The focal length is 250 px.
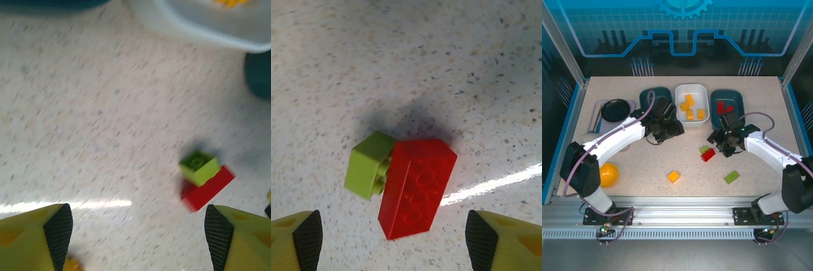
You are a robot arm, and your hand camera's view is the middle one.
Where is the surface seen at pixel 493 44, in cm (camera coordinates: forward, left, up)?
(12.5, -4.4, 4.6)

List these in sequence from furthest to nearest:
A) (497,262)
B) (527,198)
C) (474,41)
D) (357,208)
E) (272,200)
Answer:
1. (272,200)
2. (357,208)
3. (527,198)
4. (474,41)
5. (497,262)

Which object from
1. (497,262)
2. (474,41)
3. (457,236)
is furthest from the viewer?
(457,236)

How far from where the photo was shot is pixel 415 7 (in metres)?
0.132

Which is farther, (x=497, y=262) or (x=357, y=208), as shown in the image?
(x=357, y=208)

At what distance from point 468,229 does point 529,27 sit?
0.313 feet

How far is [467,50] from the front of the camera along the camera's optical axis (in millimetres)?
131

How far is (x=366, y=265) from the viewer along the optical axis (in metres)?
0.234

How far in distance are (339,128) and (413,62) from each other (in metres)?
0.077

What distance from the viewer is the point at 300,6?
0.158 m

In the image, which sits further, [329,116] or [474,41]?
[329,116]

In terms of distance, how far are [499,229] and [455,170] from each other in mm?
86

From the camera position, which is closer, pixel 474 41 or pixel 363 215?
pixel 474 41

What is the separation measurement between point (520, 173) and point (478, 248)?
76 mm

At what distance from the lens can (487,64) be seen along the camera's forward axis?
0.427 feet

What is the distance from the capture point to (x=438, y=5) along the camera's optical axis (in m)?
0.128

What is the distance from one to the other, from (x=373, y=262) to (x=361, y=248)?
1.8cm

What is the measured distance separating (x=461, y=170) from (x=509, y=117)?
0.044m

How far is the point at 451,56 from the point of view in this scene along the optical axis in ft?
0.443

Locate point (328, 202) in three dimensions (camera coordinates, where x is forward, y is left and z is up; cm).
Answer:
(22.1, 7.1, -6.2)

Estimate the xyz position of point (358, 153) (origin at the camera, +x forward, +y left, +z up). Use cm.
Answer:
(14.4, 2.8, -1.0)

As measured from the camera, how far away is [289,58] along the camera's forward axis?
177 millimetres

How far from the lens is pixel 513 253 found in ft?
0.205
